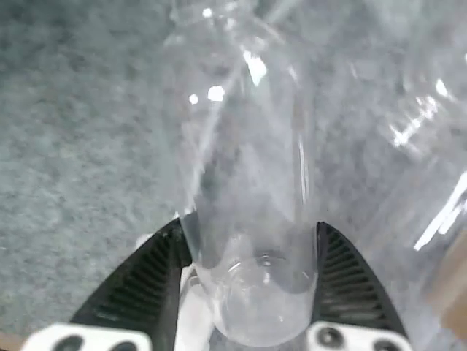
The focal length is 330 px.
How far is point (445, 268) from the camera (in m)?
0.158
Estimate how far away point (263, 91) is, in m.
0.108
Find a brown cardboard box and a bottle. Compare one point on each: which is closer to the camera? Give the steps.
Brown cardboard box: pixel (448, 292), depth: about 16.4 cm
Bottle: pixel (234, 91), depth: about 10.7 cm
Compare the depths: 10.7 < 16.4
Answer: bottle
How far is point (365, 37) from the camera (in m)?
0.117
